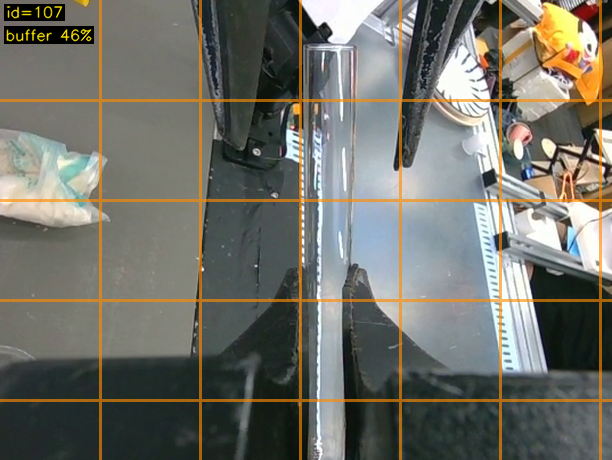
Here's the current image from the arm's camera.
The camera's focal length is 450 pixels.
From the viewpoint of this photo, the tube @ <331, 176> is 0.136 m away.
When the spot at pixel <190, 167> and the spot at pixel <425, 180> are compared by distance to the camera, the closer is the spot at pixel <190, 167>.
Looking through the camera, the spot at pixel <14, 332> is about 0.340 m away.
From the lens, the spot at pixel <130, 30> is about 0.488 m away.
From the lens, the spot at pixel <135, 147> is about 0.444 m away.
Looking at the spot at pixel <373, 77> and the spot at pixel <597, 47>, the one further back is the spot at pixel <597, 47>.
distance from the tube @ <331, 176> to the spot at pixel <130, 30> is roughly 0.451 m
